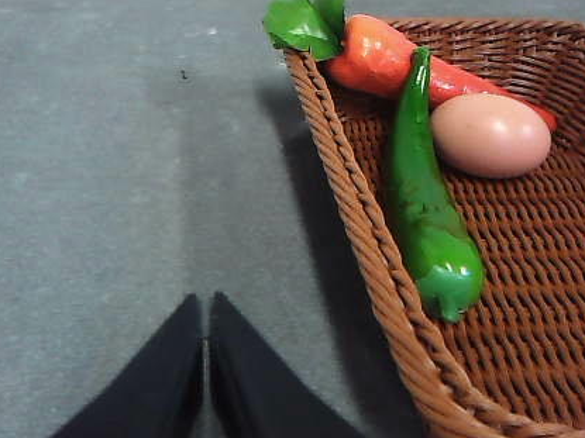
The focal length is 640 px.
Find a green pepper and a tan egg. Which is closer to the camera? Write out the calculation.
Green pepper: pixel (429, 206), depth ≈ 28.0 cm
Tan egg: pixel (488, 134), depth ≈ 32.7 cm
Comparison: 28.0 < 32.7
Closer: green pepper
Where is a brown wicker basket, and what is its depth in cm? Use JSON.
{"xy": [534, 382], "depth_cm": 24.1}
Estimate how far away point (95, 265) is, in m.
0.306
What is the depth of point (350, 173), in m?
0.262
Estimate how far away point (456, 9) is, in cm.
59.8
